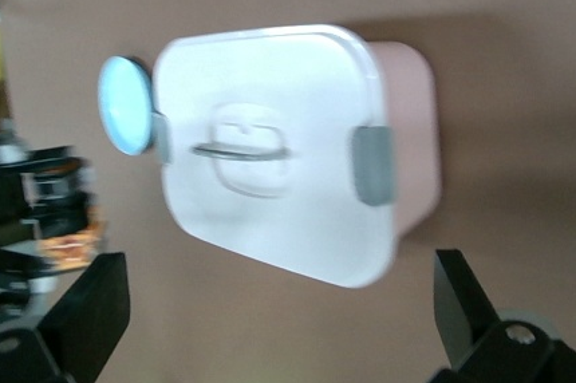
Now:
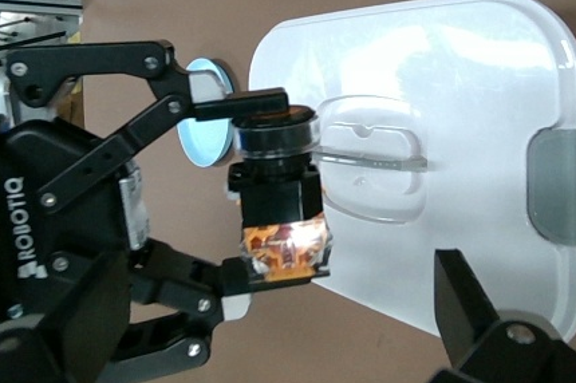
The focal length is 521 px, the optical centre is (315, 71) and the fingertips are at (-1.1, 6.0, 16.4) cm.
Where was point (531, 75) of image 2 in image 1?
[347, 90]
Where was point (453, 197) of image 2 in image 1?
[308, 177]
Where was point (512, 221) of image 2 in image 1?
[344, 192]
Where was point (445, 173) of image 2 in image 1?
[302, 160]
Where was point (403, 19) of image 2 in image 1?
[263, 44]
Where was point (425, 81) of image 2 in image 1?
[281, 91]
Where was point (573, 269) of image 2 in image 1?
[384, 223]
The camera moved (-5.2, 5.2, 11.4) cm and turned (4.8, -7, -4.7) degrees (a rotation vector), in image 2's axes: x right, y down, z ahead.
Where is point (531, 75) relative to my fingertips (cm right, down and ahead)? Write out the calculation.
Same point in image 1: (347, 90)
Lens distortion: small
Corrected for the turn = (347, 90) rotated by (-4.8, 7, 4.7) degrees = (409, 140)
Disparity in x = 409 − 531 = -122 px
Pixels from centre = 409 − 315 = 94 px
Depth = (focal length × move right − pixels from centre × move ahead) / disparity = (521 × (-5.2) − 94 × 11.4) / (-122) = (-2709.2 − 1071.6) / (-122) = -3780.8 / (-122) = 31.0 cm
Right of the camera = (x − centre x) × depth / focal length = (531 − 315) × 31.0 / 521 = 12.9 cm
Down from the camera = (y − centre y) × depth / focal length = (75 − 71) × 31.0 / 521 = 0.2 cm
Offset = (right, down, depth) − fingertips = (12.9, 0.2, 31.0) − (-1.1, 6.0, 16.4) = (14.0, -5.8, 14.6) cm
Between the fingers? no
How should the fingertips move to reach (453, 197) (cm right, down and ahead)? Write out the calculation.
Same point in image 1: (308, 177)
Lens distortion: small
Corrected for the turn = (308, 177) rotated by (-4.8, 7, 4.7) degrees = (362, 226)
Disparity in x = 362 − 453 = -91 px
Pixels from centre = 362 − 315 = 47 px
Depth = (focal length × move right − pixels from centre × move ahead) / disparity = (521 × (-5.2) − 47 × 11.4) / (-91) = (-2709.2 − 535.8) / (-91) = -3245 / (-91) = 35.7 cm
Right of the camera = (x − centre x) × depth / focal length = (453 − 315) × 35.7 / 521 = 9.5 cm
Down from the camera = (y − centre y) × depth / focal length = (197 − 71) × 35.7 / 521 = 8.6 cm
Offset = (right, down, depth) − fingertips = (9.5, 8.6, 35.7) − (-1.1, 6.0, 16.4) = (10.6, 2.6, 19.3) cm
Between the fingers? no
